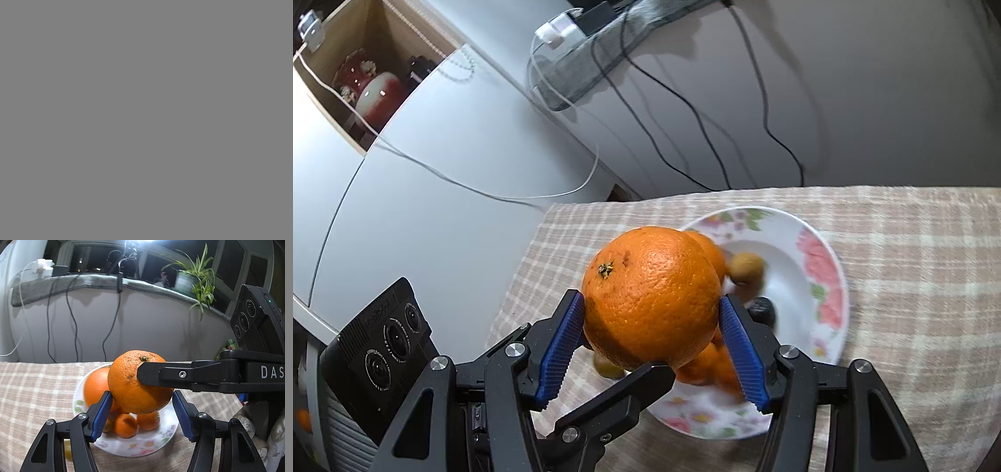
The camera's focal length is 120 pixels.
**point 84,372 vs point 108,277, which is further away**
point 108,277

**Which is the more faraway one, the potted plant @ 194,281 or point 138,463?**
potted plant @ 194,281

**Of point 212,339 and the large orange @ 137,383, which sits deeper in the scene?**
point 212,339

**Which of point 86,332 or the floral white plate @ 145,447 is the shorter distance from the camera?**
floral white plate @ 145,447

